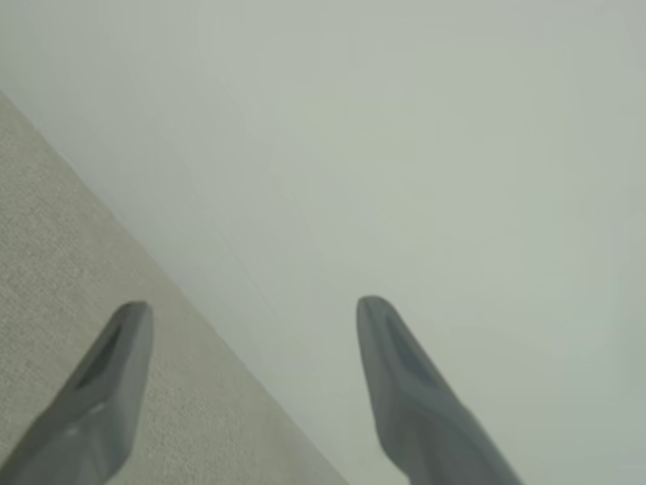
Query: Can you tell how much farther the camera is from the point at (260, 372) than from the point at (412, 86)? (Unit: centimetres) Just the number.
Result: 16.7
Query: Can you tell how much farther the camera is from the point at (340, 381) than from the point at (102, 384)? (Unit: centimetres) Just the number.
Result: 73.8
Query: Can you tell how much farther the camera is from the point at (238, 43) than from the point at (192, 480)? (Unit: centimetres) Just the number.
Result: 23.2
